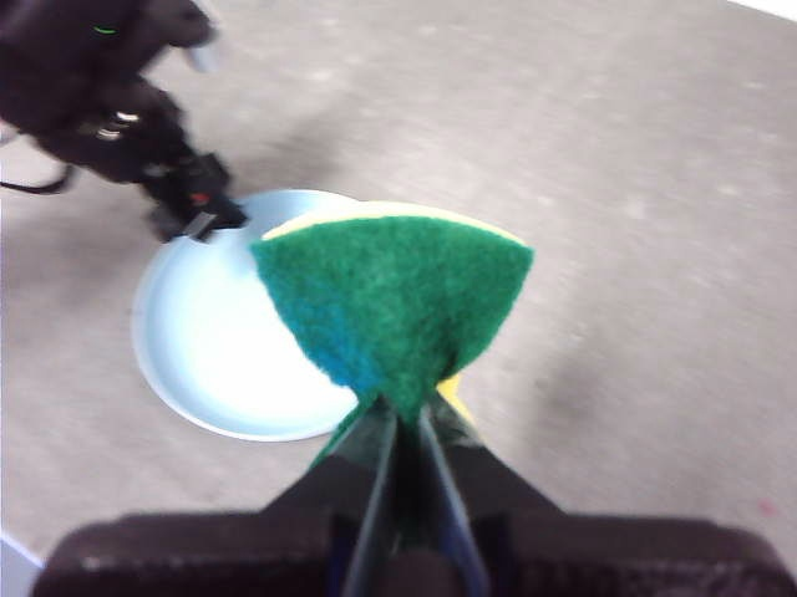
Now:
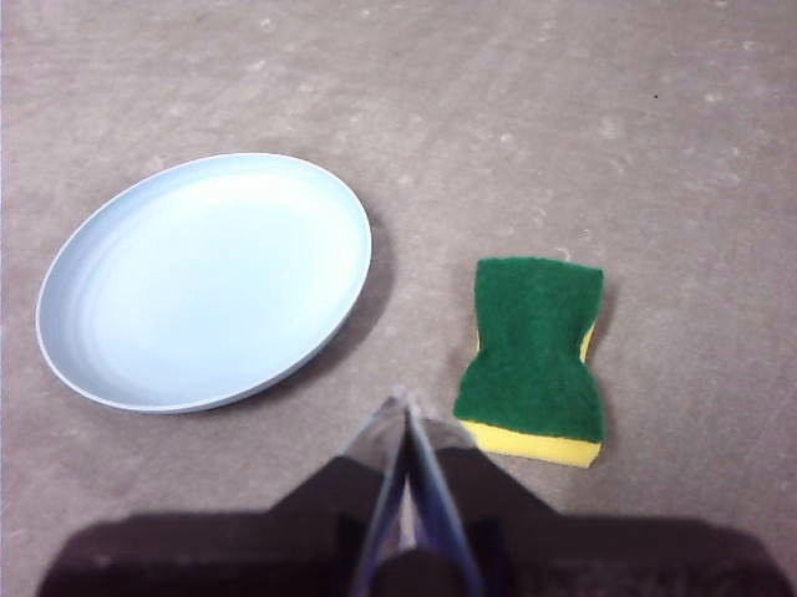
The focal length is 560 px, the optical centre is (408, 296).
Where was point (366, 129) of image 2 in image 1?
[423, 170]
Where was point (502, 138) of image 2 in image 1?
[543, 202]
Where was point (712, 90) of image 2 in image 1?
[730, 183]
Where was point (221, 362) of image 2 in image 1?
[296, 389]
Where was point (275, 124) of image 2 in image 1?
[340, 150]
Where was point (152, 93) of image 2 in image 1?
[222, 91]
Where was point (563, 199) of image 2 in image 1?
[588, 274]
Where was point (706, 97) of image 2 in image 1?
[723, 190]
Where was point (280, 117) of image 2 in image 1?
[344, 142]
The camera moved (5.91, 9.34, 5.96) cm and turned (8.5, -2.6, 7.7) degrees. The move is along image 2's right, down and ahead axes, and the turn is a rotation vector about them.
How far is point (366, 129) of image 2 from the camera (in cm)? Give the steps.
Match in image 1: (423, 170)
Lens distortion: small
With the camera's turn undone = (423, 170) rotated by (-8.5, 2.6, -7.7) degrees = (437, 252)
Disparity in y = 252 − 129 = 123 px
Pixels from centre = 252 − 296 = -44 px
Depth = (focal length × move down − pixels from centre × move ahead) / disparity = (560 × 9.34 − (-44) × 5.96) / 123 = (5230.4 − (-262.24)) / 123 = 5492.64 / 123 = 44.7 cm
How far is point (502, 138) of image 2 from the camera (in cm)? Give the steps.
Match in image 1: (543, 202)
Lens distortion: small
With the camera's turn undone = (543, 202) rotated by (-8.5, 2.6, -7.7) degrees = (559, 266)
Disparity in y = 266 − 138 = 128 px
Pixels from centre = 266 − 296 = -30 px
Depth = (focal length × move down − pixels from centre × move ahead) / disparity = (560 × 9.34 − (-30) × 5.96) / 128 = (5230.4 − (-178.8)) / 128 = 5409.2 / 128 = 42.3 cm
